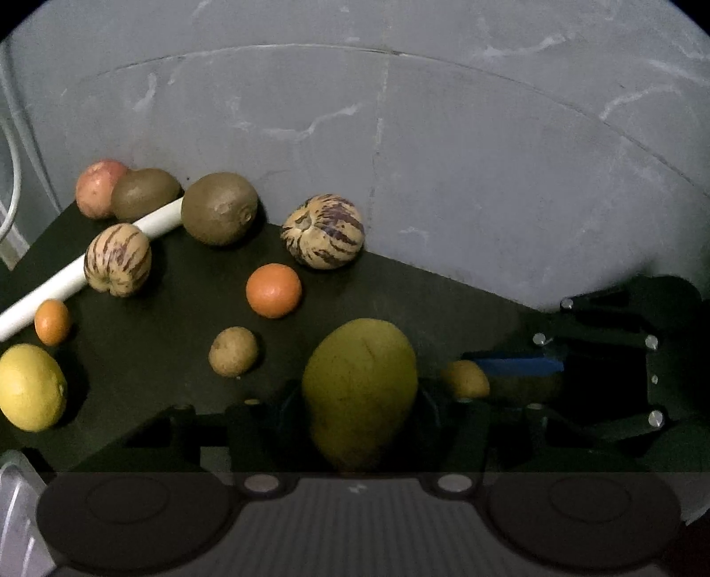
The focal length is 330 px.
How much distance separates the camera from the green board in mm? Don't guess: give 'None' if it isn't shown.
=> None
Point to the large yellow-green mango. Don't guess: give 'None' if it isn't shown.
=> x=360, y=391
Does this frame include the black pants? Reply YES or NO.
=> NO
